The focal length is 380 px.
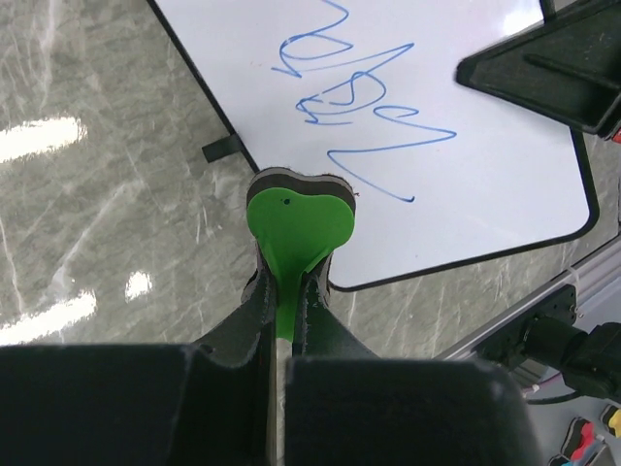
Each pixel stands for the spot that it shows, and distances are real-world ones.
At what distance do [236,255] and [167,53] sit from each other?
6.50 inches

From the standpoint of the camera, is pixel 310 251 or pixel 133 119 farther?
pixel 133 119

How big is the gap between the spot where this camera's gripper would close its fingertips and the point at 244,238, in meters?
0.188

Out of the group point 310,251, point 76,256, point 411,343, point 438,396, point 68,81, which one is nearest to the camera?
point 438,396

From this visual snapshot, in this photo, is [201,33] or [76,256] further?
[76,256]

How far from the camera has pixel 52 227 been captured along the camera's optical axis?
0.872 feet

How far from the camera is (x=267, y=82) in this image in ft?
0.844

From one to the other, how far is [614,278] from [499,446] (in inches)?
30.63

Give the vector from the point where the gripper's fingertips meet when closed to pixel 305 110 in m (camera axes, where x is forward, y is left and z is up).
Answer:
(0.111, -0.003, 0.104)

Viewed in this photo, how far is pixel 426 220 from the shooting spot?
0.921 feet

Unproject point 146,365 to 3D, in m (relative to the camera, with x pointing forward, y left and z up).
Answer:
(0.033, 0.014, -0.011)

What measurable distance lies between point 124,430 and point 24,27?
0.304 metres

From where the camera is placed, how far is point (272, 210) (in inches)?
4.91

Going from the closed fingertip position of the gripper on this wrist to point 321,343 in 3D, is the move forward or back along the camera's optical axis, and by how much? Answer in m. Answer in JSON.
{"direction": "back", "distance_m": 0.069}

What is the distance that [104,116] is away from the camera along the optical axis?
26.6 centimetres

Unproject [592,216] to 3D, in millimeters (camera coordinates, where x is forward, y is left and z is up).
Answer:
(245, -185, 13)

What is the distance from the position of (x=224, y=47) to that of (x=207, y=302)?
201 millimetres

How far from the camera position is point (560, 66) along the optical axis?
19.9 cm

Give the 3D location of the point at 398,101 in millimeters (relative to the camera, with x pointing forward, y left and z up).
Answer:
(240, -57, 85)

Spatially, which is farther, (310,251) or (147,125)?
(147,125)

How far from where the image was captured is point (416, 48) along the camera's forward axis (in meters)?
0.220

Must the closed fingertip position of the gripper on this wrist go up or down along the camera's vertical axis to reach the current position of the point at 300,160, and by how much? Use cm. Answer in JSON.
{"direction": "up", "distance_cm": 7.3}

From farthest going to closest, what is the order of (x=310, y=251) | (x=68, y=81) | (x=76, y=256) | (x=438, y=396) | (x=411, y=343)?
(x=411, y=343), (x=76, y=256), (x=68, y=81), (x=310, y=251), (x=438, y=396)

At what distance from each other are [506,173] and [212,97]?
0.697ft

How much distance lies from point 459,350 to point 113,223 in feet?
1.384

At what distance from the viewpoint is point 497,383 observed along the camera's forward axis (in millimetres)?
32

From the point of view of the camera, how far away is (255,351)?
2.92 inches
